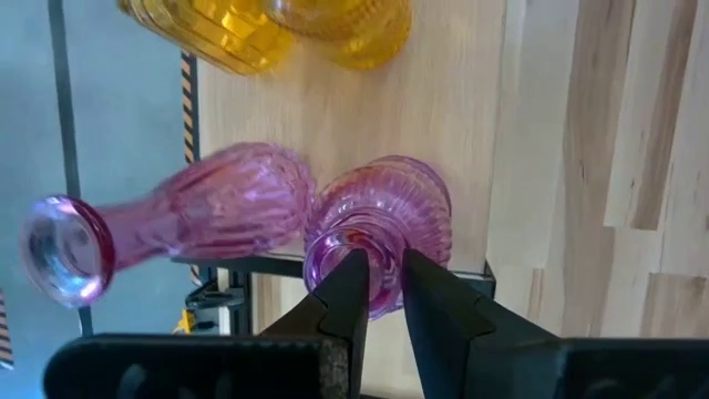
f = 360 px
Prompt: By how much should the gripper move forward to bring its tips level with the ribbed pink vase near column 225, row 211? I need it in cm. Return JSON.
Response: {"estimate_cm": 6.7}

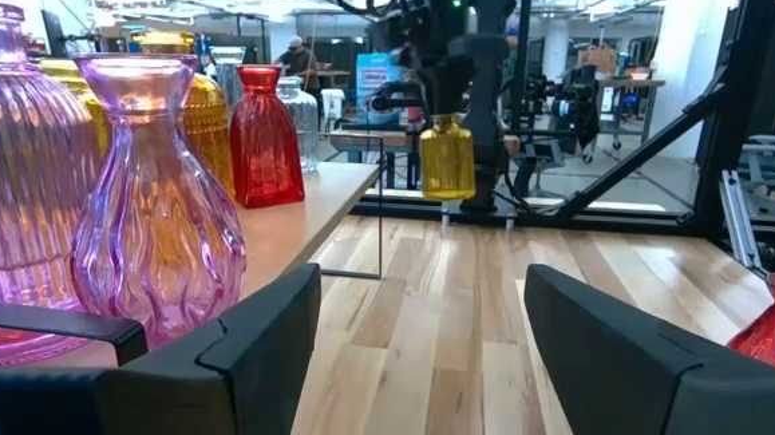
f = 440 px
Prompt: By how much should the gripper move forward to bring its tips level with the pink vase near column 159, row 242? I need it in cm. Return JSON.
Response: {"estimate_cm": 4.2}

